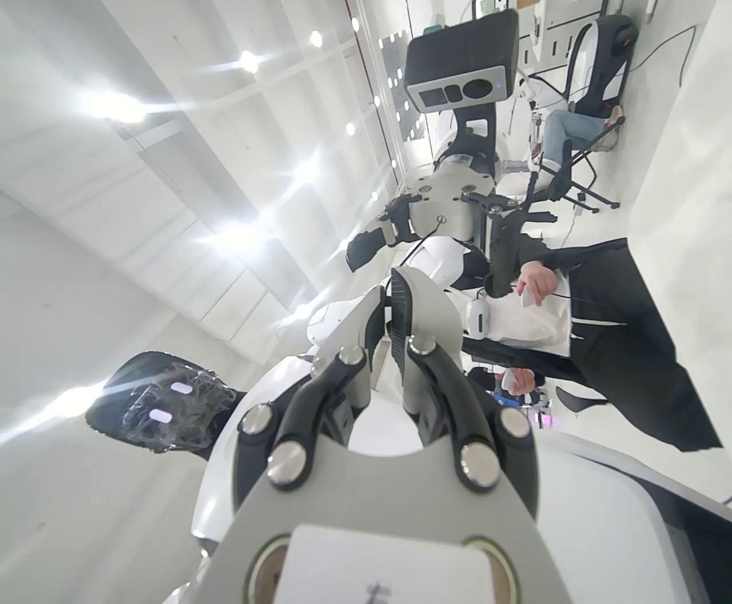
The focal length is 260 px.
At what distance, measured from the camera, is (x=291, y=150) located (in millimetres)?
3761

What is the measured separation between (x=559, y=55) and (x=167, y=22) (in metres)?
3.79

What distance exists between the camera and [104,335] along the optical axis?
7.492 ft

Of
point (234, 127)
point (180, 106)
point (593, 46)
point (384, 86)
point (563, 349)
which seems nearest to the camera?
point (563, 349)

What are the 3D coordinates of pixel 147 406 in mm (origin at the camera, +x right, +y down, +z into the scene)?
(-434, 224, 460)

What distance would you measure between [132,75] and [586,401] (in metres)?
4.13

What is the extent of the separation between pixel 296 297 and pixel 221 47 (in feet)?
10.41

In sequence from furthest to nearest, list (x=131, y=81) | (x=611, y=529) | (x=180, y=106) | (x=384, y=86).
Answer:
(x=384, y=86) > (x=180, y=106) > (x=131, y=81) > (x=611, y=529)

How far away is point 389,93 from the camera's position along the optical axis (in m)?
5.23

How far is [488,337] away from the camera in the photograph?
38.39 inches

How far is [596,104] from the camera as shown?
6.583ft

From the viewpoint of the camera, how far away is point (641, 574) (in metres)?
0.25

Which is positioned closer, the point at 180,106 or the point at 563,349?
the point at 563,349

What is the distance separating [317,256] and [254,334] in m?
1.57

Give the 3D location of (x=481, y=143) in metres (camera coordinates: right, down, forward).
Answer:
(0.087, -0.129, 0.236)

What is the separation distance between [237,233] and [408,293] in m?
3.73

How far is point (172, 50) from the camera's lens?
101.05 inches

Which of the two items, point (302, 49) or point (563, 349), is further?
point (302, 49)

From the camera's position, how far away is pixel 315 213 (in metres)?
4.18

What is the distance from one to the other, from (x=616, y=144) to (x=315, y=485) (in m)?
2.94

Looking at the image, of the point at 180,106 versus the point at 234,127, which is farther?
the point at 234,127

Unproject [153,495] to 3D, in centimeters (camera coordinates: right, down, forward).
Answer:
(-242.4, 219.6, 262.7)

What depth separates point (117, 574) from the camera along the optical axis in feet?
7.80
